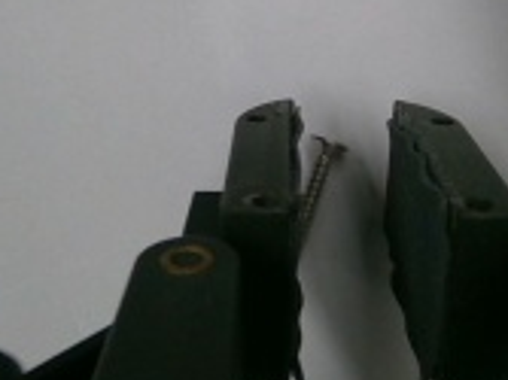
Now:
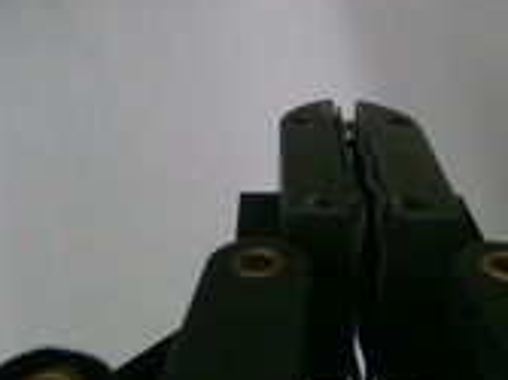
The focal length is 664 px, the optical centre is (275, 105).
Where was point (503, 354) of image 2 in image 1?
on the gripper
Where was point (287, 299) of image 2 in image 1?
on the gripper
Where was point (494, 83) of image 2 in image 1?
out of view
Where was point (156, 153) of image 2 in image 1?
[81, 127]
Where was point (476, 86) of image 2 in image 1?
out of view
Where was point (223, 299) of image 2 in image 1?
on the gripper
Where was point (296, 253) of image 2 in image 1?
on the gripper
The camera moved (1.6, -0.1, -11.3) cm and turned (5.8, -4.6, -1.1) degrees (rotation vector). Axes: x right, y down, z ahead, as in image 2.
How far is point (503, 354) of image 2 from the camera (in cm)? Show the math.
Same point in image 1: it moves with the camera, so can't triangulate
Depth ~ 5.8 cm
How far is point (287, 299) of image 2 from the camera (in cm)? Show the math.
Same point in image 1: it moves with the camera, so can't triangulate
Depth ~ 6.5 cm
